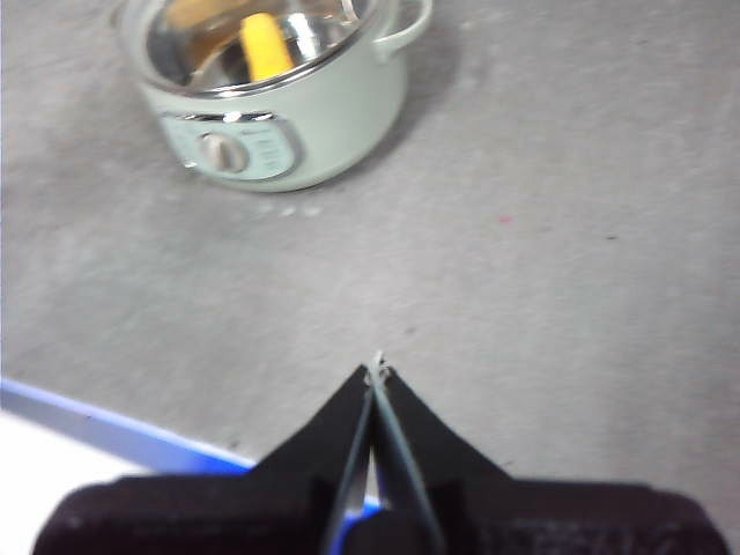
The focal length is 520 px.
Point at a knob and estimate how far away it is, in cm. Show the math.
Location: (224, 153)
Edges: (201, 150), (247, 155)
Size in the image = √((247 − 201)² + (155 − 150)²) = 46 px
Physical size ≈ 3.8 cm
Distance from the camera = focal length × physical size / size in the image = 520 × 3.8 / 46 = 43.0 cm
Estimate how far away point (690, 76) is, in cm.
50.5
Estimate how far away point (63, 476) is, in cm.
41.2
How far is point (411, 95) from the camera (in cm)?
55.1
